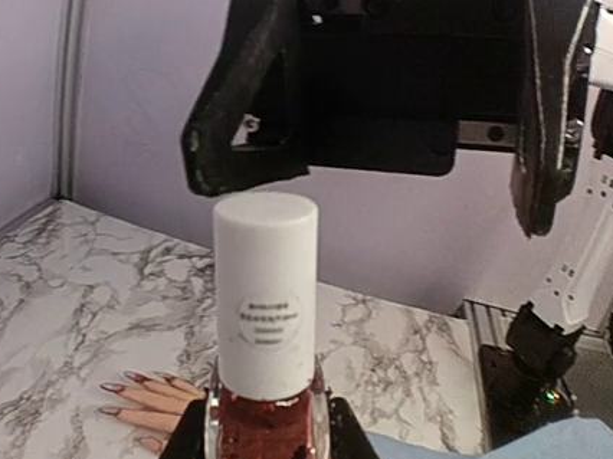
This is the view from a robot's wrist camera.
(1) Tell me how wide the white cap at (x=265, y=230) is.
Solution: 1.5 cm
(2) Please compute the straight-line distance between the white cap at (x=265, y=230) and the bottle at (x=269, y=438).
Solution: 3.4 cm
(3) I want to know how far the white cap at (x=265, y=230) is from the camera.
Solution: 6.6 cm
